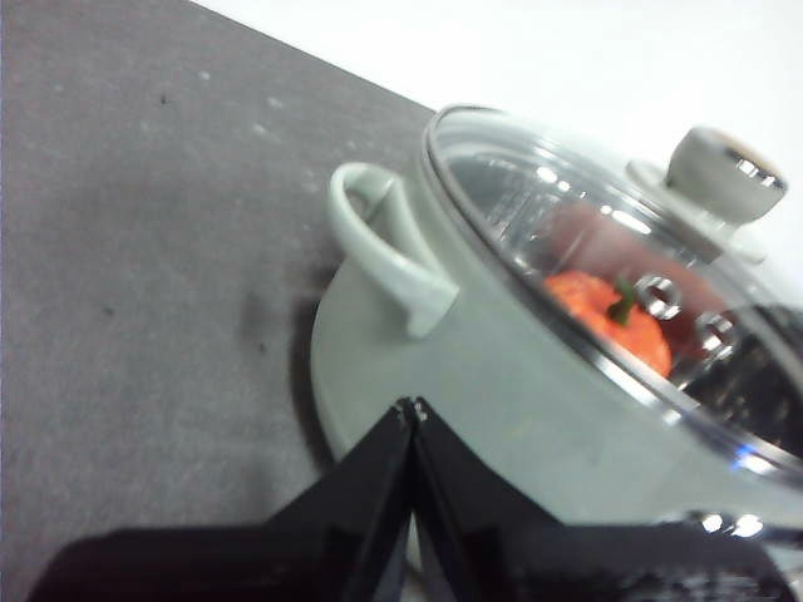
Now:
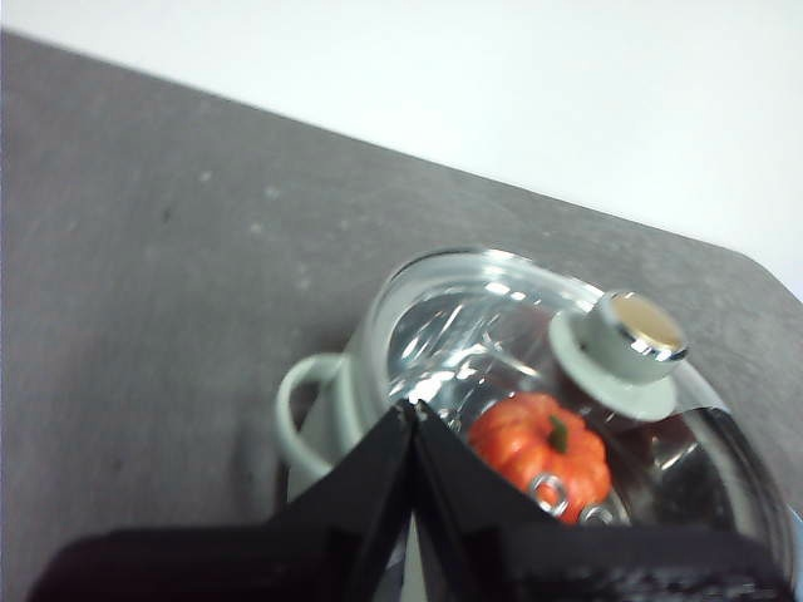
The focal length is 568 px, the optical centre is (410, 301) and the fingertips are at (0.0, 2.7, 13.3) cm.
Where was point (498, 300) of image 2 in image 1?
[547, 187]
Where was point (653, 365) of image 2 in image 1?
[757, 191]
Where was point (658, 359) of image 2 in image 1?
[764, 183]
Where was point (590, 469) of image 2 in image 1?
[651, 345]
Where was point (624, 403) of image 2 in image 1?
[720, 237]
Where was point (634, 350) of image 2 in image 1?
[741, 171]
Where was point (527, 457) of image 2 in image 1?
[590, 320]
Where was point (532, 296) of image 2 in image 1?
[577, 188]
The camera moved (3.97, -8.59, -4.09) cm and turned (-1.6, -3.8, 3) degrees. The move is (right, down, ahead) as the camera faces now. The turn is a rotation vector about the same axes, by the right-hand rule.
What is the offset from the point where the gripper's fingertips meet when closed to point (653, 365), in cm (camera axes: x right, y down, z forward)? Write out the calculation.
Same point in image 1: (757, 191)
Lens distortion: small
With the camera's turn undone = (757, 191) rotated by (1.6, 3.8, -3) degrees = (806, 149)
Parallax in y = 149 - 365 = -216 px
Pixels from centre = 149 - 301 = -152 px
Depth = (focal length * move down - pixels from centre * move ahead) / parallax = (568 * (-8.59) - (-152) * (-4.09)) / (-216) = (-4879.12 - 621.68) / (-216) = -5500.8 / (-216) = 25.5 cm
Right of the camera = (x - centre x) * depth / focal length = (653 - 410) * 25.5 / 568 = 10.9 cm
Down from the camera = (y - centre y) * depth / focal length = (365 - 301) * 25.5 / 568 = 2.9 cm
From the fingertips = (right, down, depth) - fingertips = (10.9, 2.9, 25.5) - (0.0, 2.7, 13.3) = (10.9, 0.2, 12.2) cm
Would closing now pinch that exact spot? no
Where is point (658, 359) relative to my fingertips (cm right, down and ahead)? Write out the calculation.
Same point in image 1: (764, 183)
Lens distortion: small
With the camera's turn undone = (764, 183) rotated by (1.6, 3.8, -3) degrees = (814, 140)
Parallax in y = 140 - 359 = -219 px
Pixels from centre = 140 - 301 = -161 px
Depth = (focal length * move down - pixels from centre * move ahead) / parallax = (568 * (-8.59) - (-161) * (-4.09)) / (-219) = (-4879.12 - 658.49) / (-219) = -5537.61 / (-219) = 25.3 cm
Right of the camera ≈ 10.9 cm
Down from the camera ≈ 2.5 cm
From the fingertips = (right, down, depth) - fingertips = (10.9, 2.5, 25.3) - (0.0, 2.7, 13.3) = (10.9, -0.2, 12.0) cm
Would closing now pinch that exact spot? no
